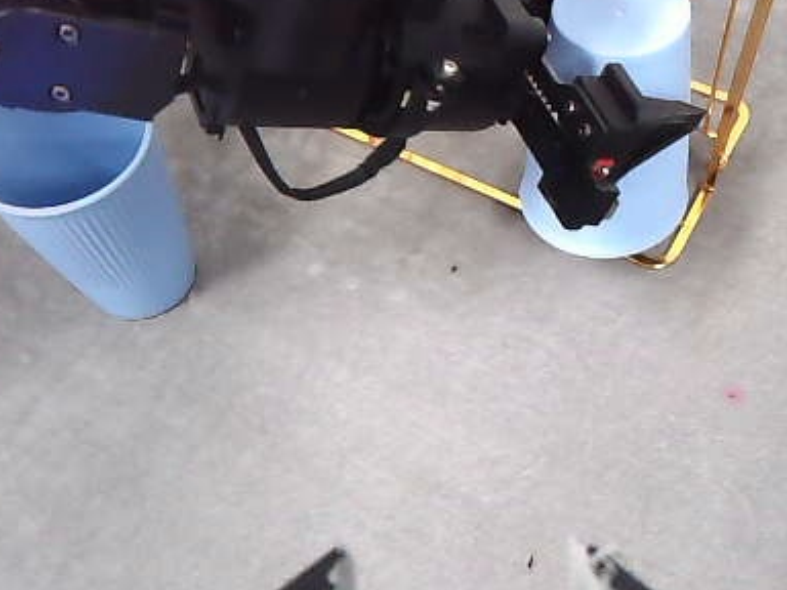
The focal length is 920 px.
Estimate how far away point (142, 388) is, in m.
0.46
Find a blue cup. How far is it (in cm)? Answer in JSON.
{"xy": [117, 216], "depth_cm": 39.5}
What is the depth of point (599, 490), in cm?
43.9
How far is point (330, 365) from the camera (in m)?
0.47
